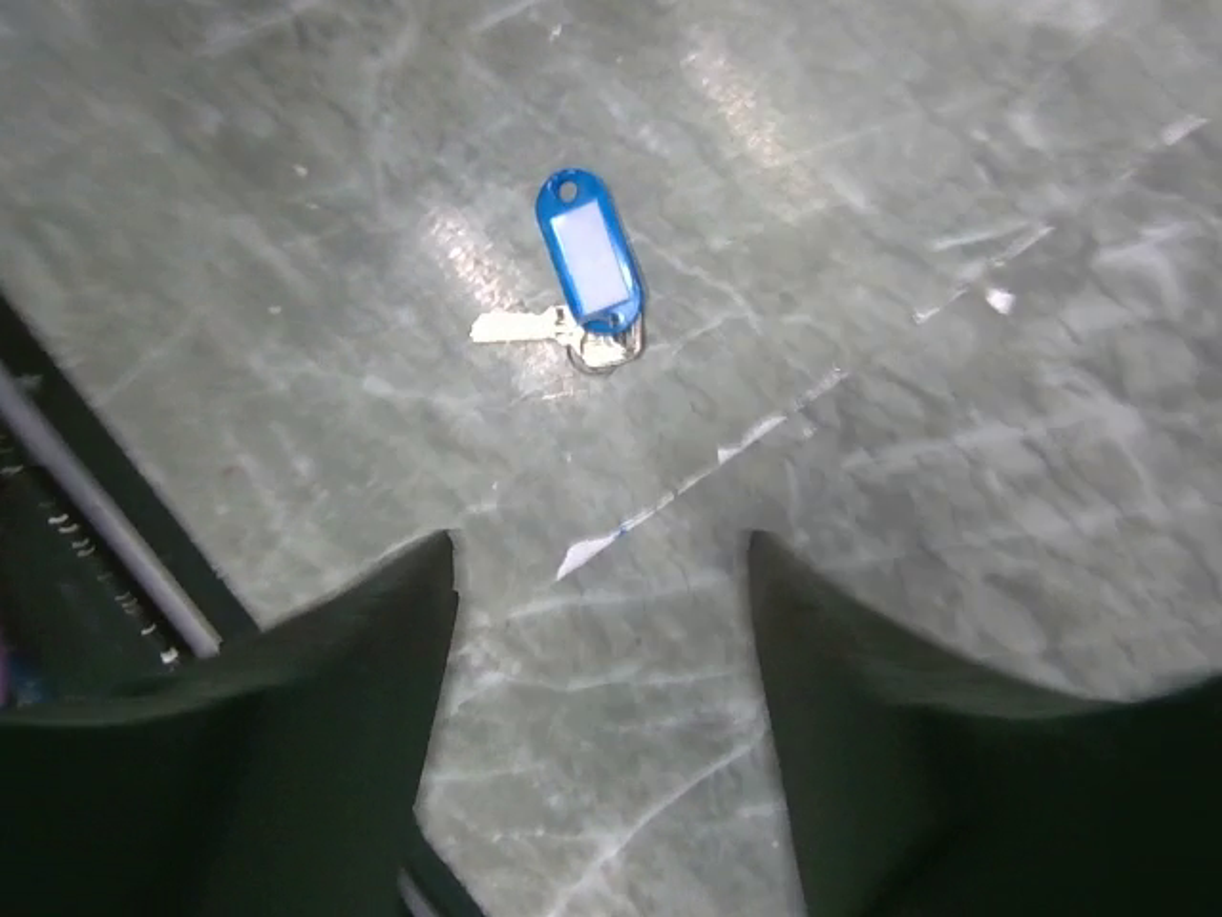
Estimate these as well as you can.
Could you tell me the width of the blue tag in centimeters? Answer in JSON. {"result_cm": 2.2}
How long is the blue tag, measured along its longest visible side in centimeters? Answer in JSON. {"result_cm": 4.9}
